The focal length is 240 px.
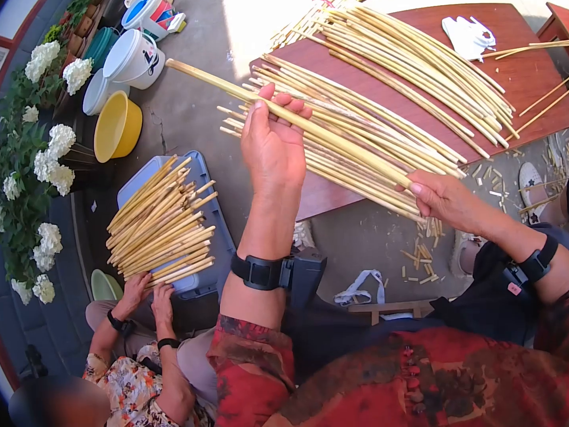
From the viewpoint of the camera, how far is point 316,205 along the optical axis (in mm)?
537

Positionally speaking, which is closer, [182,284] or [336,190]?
[336,190]

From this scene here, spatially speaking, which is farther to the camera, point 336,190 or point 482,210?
point 336,190

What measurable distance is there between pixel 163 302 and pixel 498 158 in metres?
1.10

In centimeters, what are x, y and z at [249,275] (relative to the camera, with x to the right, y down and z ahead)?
(-4.0, 6.8, 26.2)

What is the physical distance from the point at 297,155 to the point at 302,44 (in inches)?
17.79

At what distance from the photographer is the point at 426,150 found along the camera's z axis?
1.388 feet

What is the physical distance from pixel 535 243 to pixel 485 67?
47.7 cm

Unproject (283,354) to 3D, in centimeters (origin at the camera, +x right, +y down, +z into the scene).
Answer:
(-0.7, 18.3, 28.0)

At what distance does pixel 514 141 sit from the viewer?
350 millimetres

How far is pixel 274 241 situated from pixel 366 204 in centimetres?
48.4

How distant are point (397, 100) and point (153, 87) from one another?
113.5 centimetres

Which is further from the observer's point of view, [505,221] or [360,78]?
[360,78]

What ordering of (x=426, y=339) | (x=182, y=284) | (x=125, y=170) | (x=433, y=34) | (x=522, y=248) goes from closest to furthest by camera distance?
(x=522, y=248)
(x=426, y=339)
(x=433, y=34)
(x=182, y=284)
(x=125, y=170)

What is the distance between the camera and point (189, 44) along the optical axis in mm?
903

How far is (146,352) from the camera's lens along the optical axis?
60.7cm

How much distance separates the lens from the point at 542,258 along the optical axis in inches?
6.46

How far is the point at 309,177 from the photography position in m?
0.53

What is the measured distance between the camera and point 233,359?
237mm

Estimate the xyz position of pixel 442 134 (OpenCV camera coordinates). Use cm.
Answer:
(33.2, -16.8, 42.1)

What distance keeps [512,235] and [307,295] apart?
261 millimetres

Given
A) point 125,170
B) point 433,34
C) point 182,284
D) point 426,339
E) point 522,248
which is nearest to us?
point 522,248

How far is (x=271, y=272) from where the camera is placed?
261 millimetres
